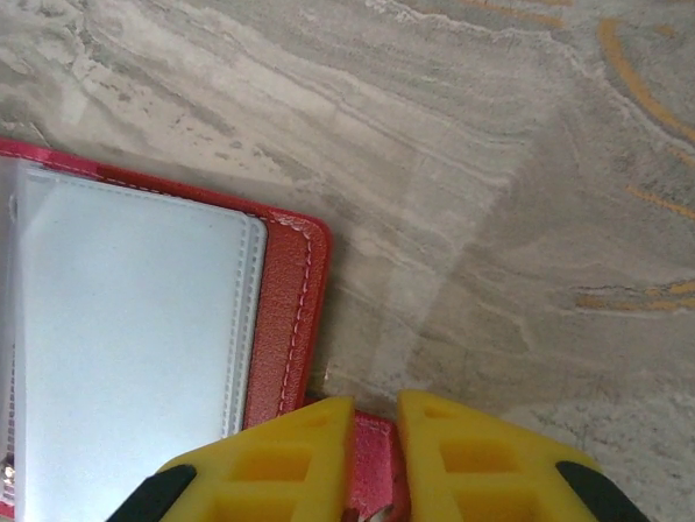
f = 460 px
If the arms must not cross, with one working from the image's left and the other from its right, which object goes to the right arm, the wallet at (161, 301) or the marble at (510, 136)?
the marble
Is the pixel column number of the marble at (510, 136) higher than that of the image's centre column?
yes
